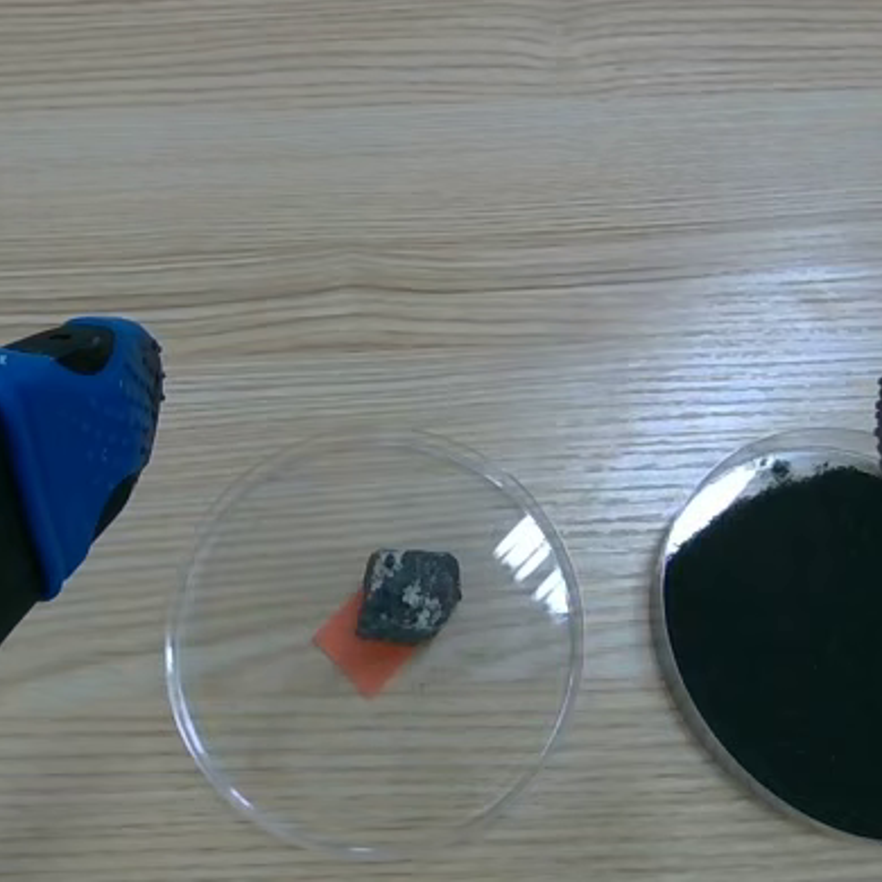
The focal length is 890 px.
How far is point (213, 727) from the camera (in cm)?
19.0
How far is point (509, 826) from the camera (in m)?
0.180
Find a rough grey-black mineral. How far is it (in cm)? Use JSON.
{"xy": [408, 586], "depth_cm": 18.5}
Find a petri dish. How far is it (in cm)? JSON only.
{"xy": [394, 774], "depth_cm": 18.5}
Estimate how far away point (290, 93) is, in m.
0.276
